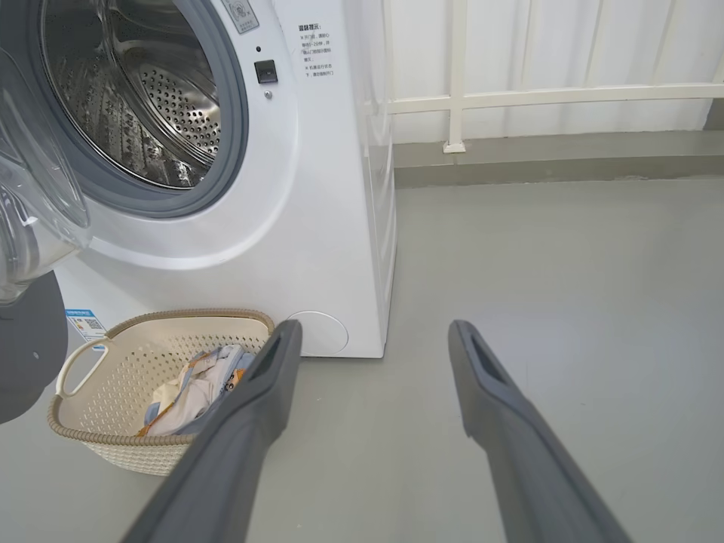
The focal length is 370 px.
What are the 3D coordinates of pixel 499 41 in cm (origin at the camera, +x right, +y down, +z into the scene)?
(38.0, -63.6, 102.2)

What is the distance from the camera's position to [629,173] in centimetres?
103.2

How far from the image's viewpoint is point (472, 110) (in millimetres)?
1175

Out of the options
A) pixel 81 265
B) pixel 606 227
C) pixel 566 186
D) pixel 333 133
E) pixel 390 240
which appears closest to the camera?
pixel 333 133

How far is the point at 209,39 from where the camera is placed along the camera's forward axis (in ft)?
1.21

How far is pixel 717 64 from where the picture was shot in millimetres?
965

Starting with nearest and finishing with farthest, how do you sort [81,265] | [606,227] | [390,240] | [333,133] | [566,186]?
[333,133], [81,265], [390,240], [606,227], [566,186]

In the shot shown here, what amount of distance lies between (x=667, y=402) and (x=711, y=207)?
0.66 m

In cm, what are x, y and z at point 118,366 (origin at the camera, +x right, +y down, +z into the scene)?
(-37.1, 14.4, 56.3)

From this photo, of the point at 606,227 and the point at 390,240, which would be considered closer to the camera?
the point at 390,240

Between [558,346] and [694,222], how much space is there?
1.829ft

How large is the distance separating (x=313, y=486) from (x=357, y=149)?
1.356 ft

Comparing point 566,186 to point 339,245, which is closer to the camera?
point 339,245

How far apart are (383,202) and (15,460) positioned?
69.6cm

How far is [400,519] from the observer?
43.0 cm

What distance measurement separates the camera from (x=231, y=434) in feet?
0.22

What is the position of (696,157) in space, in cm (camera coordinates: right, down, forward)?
(90.3, -30.7, 98.3)

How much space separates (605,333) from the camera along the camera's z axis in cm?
61.2

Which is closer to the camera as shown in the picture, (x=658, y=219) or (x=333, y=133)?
(x=333, y=133)

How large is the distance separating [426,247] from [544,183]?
0.47 metres

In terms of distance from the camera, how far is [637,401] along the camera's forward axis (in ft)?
1.67

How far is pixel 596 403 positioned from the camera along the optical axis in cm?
51.4

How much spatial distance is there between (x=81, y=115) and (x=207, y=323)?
0.35m
